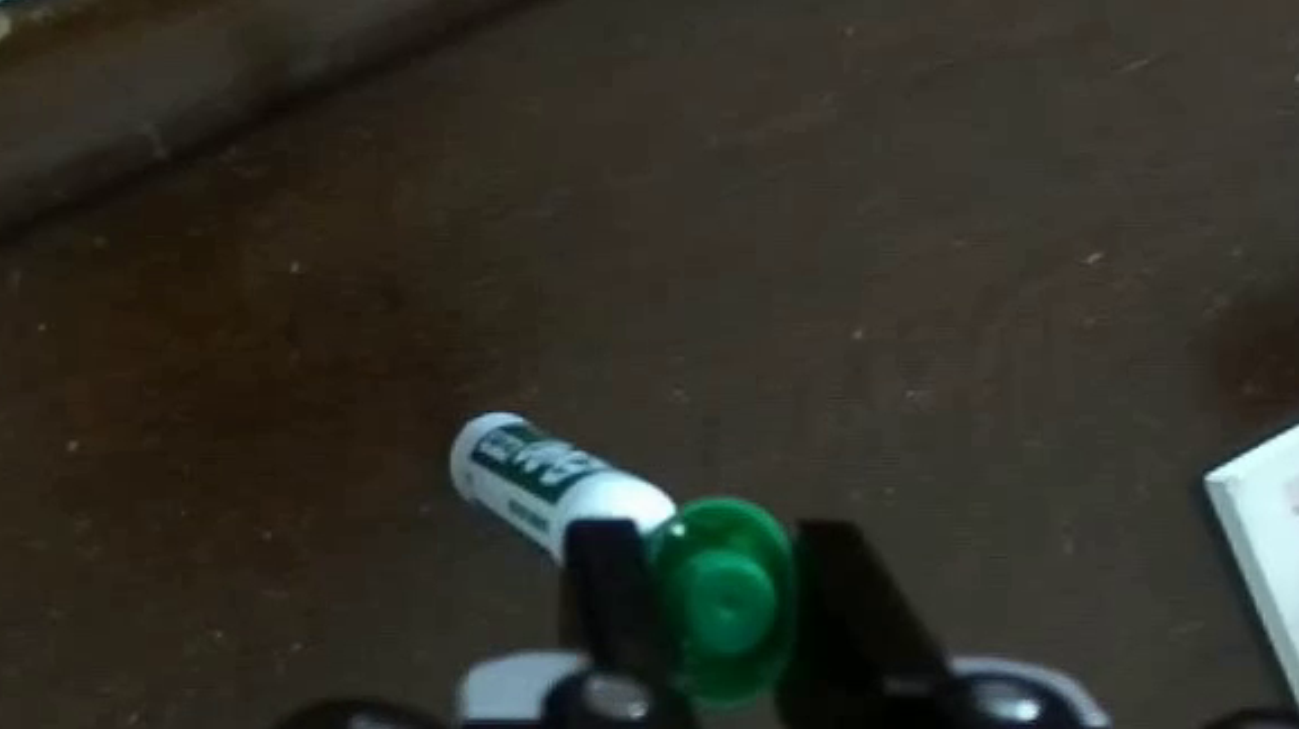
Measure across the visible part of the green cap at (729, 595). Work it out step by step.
Physical size ≈ 2.0 cm
Opposite edges: (712, 499), (748, 700)
Apparent size = sqrt((748 - 712)^2 + (700 - 499)^2) = 204 px
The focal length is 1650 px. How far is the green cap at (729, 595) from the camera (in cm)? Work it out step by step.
Distance = focal length * physical size / apparent size = 1650 * 2.0 / 204 = 16.2 cm
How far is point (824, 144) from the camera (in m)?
0.310
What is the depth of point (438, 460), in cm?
30.8
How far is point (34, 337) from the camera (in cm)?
29.6
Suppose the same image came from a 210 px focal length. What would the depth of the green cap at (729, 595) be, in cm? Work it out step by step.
Distance = focal length * physical size / apparent size = 210 * 2.0 / 204 = 2.1 cm
